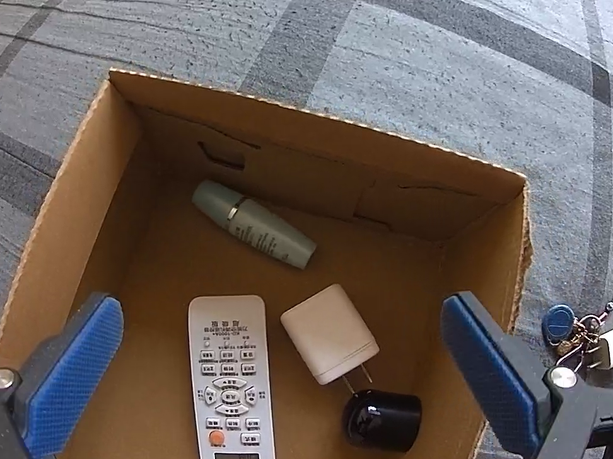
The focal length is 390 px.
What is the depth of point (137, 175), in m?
0.238
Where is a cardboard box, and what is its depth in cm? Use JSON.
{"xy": [408, 223], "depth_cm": 24.0}
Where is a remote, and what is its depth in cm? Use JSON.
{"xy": [229, 368], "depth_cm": 21.0}
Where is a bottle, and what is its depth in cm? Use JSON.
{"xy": [244, 217], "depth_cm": 24.5}
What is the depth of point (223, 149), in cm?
22.4
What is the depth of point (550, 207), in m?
0.264
